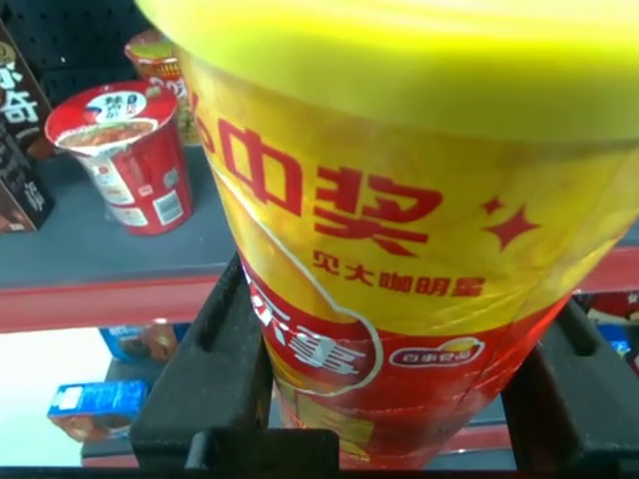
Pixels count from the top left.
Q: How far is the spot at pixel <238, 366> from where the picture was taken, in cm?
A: 7.9 cm
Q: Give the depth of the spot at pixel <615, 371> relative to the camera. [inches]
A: 2.9 in
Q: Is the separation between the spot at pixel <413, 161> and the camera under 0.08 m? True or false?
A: True
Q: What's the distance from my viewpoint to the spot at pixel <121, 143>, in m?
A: 0.317 m
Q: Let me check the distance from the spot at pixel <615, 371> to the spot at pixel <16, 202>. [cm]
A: 44.3 cm
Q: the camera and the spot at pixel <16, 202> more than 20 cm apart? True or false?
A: True
